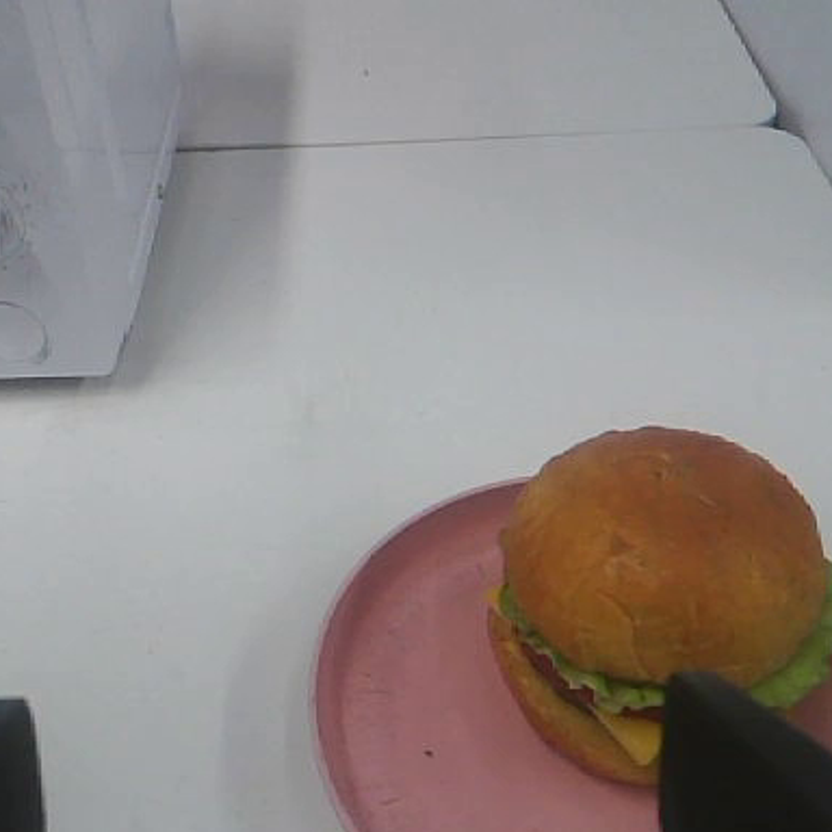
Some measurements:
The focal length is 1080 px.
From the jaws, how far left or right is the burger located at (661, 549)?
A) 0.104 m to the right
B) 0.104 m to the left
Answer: A
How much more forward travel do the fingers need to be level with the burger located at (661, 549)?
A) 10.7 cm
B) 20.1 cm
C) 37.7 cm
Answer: B
